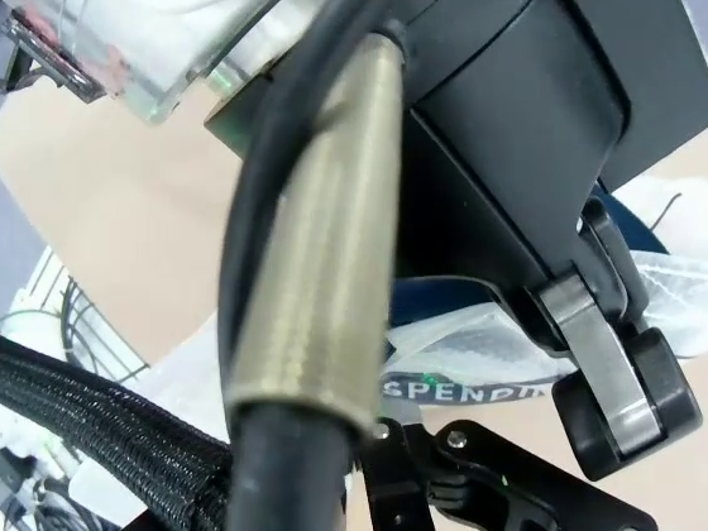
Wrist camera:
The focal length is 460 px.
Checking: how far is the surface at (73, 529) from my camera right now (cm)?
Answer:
It's 59.8 centimetres away.
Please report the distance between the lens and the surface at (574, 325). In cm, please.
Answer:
Maybe 8.8 centimetres.
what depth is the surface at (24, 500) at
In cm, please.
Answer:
The depth is 60.0 centimetres.
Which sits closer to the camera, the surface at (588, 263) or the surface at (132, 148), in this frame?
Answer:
The surface at (588, 263).
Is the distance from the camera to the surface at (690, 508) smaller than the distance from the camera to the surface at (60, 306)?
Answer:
yes
